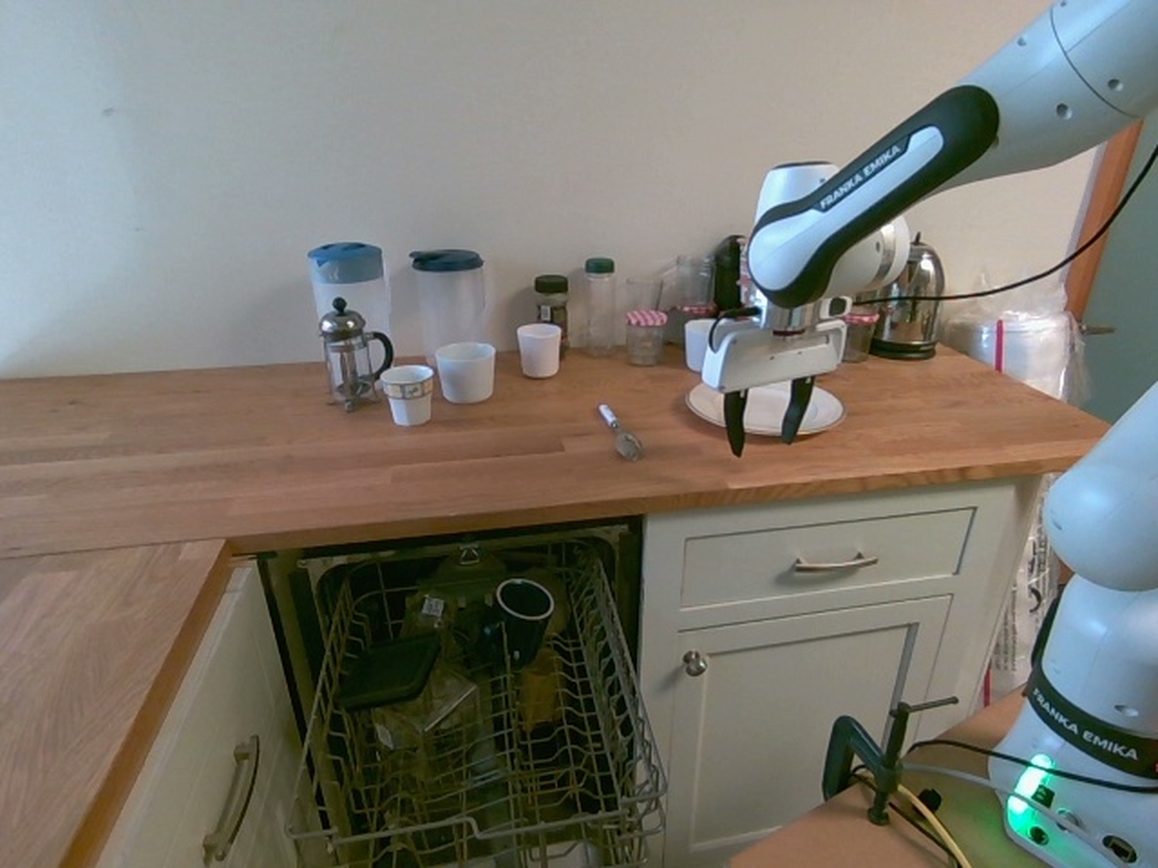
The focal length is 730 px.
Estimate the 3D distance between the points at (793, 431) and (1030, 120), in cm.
47.0
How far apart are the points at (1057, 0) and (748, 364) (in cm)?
42.9
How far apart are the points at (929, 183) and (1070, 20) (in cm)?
13.3
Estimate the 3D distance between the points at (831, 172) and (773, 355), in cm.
21.1
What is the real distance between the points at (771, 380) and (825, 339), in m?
0.092
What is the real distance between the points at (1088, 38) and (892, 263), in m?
0.256
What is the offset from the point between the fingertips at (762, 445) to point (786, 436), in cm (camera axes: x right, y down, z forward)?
3.5, -1.2, 1.6
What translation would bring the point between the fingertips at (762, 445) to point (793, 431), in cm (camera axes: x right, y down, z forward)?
4.1, -1.9, 0.2
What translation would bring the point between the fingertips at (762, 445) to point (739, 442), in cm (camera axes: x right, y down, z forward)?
-3.9, -0.5, -3.8
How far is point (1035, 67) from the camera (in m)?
0.537
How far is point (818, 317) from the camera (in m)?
0.851
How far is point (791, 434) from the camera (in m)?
0.955
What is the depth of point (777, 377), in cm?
88.7
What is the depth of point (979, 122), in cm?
55.5
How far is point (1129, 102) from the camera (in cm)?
51.8
